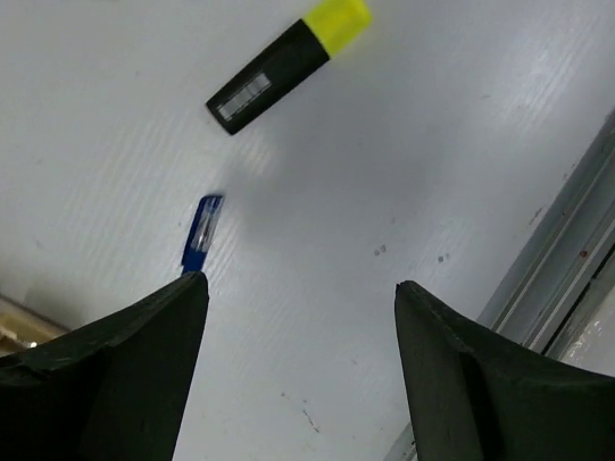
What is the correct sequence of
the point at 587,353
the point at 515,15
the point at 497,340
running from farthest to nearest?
the point at 587,353 > the point at 515,15 > the point at 497,340

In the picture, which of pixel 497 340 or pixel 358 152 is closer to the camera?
pixel 497 340

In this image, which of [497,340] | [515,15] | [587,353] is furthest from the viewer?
[587,353]

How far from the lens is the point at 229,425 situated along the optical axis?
30.3 centimetres

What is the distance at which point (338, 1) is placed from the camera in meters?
0.25

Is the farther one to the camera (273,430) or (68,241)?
(273,430)

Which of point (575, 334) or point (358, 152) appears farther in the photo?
point (575, 334)

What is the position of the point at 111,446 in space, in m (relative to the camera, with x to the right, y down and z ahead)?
(-0.037, 0.041, 0.083)

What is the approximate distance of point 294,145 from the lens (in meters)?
0.27

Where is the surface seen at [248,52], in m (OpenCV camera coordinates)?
(-0.034, -0.103, 0.261)

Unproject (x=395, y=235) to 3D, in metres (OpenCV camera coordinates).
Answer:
(0.056, 0.003, 0.285)

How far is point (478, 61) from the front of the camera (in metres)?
0.27

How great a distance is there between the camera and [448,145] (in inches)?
10.87

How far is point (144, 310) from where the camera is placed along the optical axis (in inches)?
4.28

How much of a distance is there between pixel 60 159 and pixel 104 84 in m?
0.05

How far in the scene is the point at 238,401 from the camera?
300 millimetres

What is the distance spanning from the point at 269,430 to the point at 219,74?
0.770ft

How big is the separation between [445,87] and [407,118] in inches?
1.15

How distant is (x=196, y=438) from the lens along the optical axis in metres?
0.30

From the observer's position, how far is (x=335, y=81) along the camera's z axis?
26.6 cm

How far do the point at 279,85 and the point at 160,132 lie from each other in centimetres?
7.6

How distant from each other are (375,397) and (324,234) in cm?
12.1

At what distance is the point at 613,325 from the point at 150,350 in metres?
0.32
